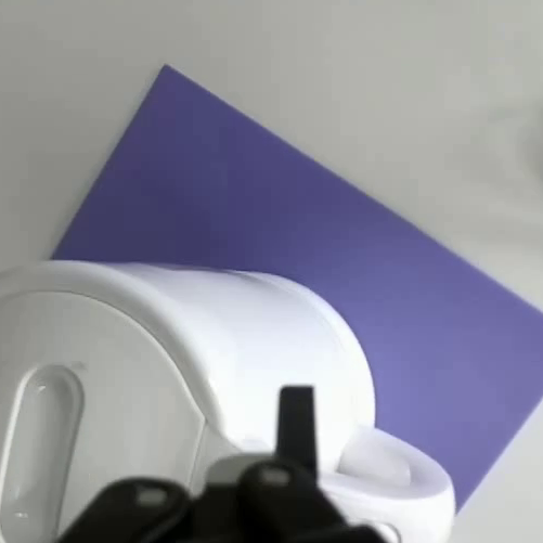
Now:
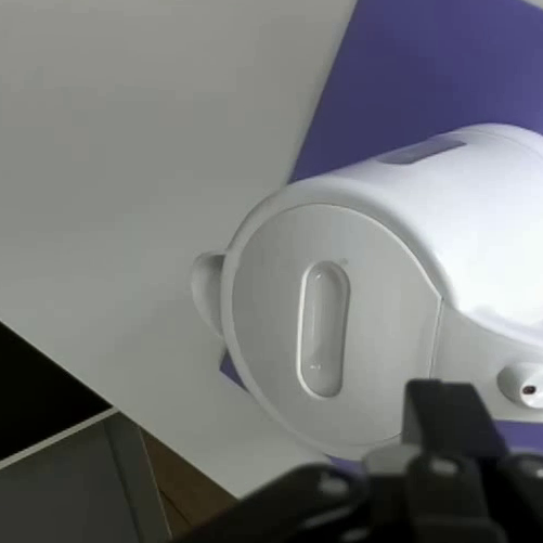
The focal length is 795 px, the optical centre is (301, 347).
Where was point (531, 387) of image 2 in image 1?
out of view
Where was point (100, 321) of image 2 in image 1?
out of view
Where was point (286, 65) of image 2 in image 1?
[36, 183]
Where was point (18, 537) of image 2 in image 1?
out of view
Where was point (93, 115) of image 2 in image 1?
out of view
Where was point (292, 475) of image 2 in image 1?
on the gripper
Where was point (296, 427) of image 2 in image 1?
out of view
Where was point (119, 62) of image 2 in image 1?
out of view
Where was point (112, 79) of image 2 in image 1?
out of view
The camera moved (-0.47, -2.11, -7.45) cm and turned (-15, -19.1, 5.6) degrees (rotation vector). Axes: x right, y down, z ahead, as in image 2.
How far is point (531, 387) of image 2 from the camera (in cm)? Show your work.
Same point in image 1: out of view, so can't triangulate
Depth by eye ~ 29.3 cm
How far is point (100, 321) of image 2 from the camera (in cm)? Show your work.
Same point in image 1: out of view, so can't triangulate
Depth by eye ~ 69.8 cm
